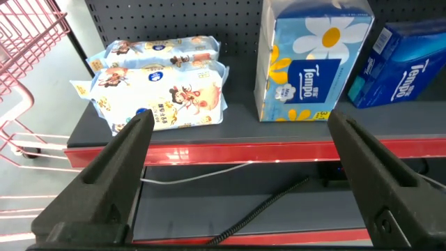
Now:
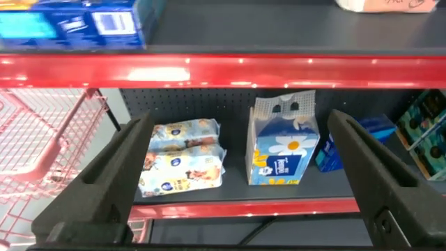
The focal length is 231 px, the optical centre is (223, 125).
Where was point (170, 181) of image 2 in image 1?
[148, 106]
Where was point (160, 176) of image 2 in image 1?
[133, 97]
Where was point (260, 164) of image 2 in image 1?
[278, 77]
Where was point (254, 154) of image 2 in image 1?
[271, 56]
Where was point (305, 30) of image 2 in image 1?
out of view
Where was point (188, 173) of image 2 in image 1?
[173, 91]
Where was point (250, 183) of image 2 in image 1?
[262, 118]
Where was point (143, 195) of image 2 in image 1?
[113, 132]
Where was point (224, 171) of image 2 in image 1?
[225, 105]
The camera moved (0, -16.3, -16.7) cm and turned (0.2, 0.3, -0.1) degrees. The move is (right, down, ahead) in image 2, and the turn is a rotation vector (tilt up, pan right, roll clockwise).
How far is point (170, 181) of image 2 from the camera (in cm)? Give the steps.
Match in image 1: (148, 106)
Lens distortion: small
Corrected for the turn = (148, 106) rotated by (-0.2, -0.3, 0.1) degrees = (147, 107)
Parallax in y = 107 - 181 = -74 px
Pixels from centre = 107 - 125 = -18 px
Depth = (focal length * move down - pixels from centre * move ahead) / parallax = (231 * (-16.3) - (-18) * (-16.7)) / (-74) = (-3765.3 - 300.6) / (-74) = -4065.9 / (-74) = 54.9 cm
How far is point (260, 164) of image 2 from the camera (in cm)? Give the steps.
Match in image 1: (278, 77)
Lens distortion: small
Corrected for the turn = (278, 77) rotated by (-0.2, -0.3, 0.1) degrees = (277, 78)
Parallax in y = 78 - 164 = -86 px
Pixels from centre = 78 - 125 = -47 px
Depth = (focal length * move down - pixels from centre * move ahead) / parallax = (231 * (-16.3) - (-47) * (-16.7)) / (-86) = (-3765.3 - 784.9) / (-86) = -4550.2 / (-86) = 52.9 cm
